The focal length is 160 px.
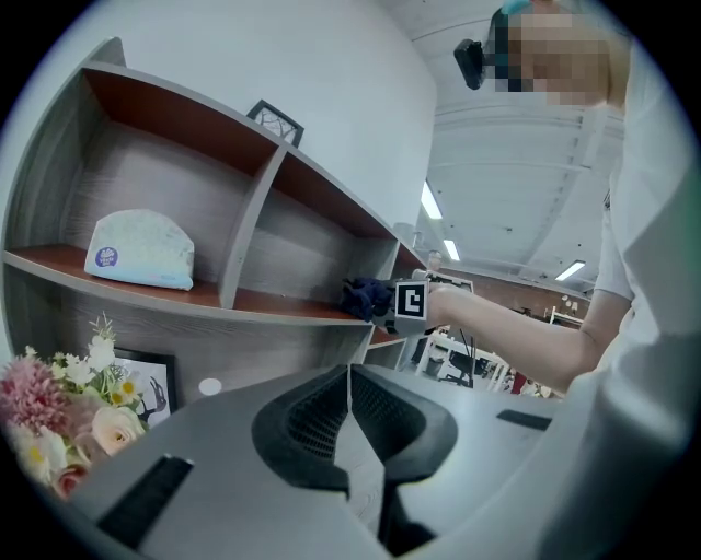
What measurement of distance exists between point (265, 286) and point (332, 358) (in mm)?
279

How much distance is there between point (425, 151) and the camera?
0.708m

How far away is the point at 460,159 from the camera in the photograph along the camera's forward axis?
5.013ft

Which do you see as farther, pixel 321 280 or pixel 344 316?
pixel 321 280

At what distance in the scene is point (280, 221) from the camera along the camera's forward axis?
311 mm

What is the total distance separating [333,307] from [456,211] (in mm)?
3225

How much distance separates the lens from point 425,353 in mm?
2412

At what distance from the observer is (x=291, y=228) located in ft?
1.087

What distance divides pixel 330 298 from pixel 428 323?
0.934 ft

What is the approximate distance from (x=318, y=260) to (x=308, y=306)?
0.126 meters

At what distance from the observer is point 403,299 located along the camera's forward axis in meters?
0.226

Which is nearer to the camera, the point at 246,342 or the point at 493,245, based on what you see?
the point at 246,342

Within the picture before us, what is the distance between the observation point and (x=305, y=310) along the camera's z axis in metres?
0.288

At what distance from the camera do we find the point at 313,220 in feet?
1.195

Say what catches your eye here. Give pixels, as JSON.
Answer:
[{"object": "flowers", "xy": [66, 411]}]

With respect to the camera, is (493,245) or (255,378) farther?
(493,245)

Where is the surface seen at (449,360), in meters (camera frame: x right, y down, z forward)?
(1.507, 1.242, 2.177)

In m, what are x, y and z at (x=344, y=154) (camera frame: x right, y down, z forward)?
(-0.019, -0.331, 0.374)
